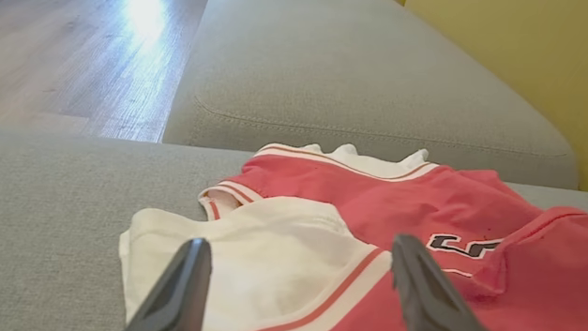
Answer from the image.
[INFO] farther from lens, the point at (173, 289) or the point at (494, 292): The point at (494, 292)
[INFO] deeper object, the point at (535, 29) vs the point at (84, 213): The point at (535, 29)
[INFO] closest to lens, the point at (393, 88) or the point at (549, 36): The point at (393, 88)
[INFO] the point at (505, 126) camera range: 0.62 m
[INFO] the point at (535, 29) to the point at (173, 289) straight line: 0.91 m
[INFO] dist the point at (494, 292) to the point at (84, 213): 0.24 m
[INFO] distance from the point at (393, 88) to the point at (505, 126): 0.16 m
